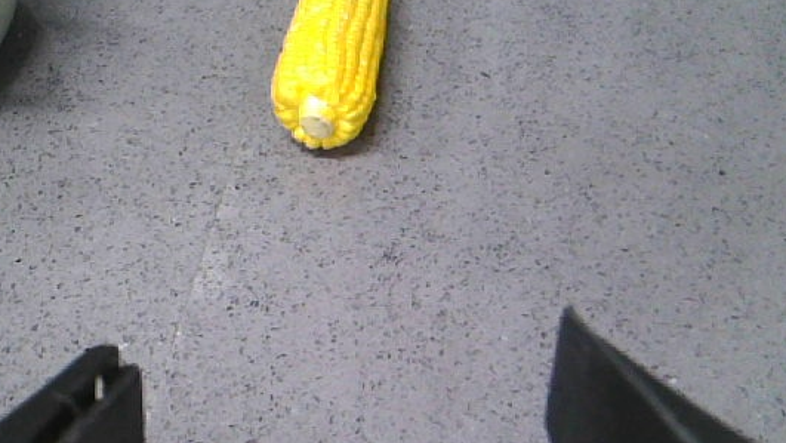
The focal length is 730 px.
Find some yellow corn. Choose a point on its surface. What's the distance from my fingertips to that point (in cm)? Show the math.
Where the fingertips would meet: at (345, 391), depth ~ 11.7 cm
Yellow corn: at (329, 60), depth ~ 34.2 cm
Forward = object depth - fingertip depth = 34.2 - 11.7 = 22.5 cm
Right of the fingertips ~ -0.2 cm
Down from the fingertips ~ -9.4 cm
Distance = sqrt(forward**2 + right**2 + down**2) = sqrt(22.5**2 + (-0.2)**2 + (-9.4)**2) = 24.4 cm
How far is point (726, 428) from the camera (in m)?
0.084
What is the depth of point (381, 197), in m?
0.349
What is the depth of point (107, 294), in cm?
31.7
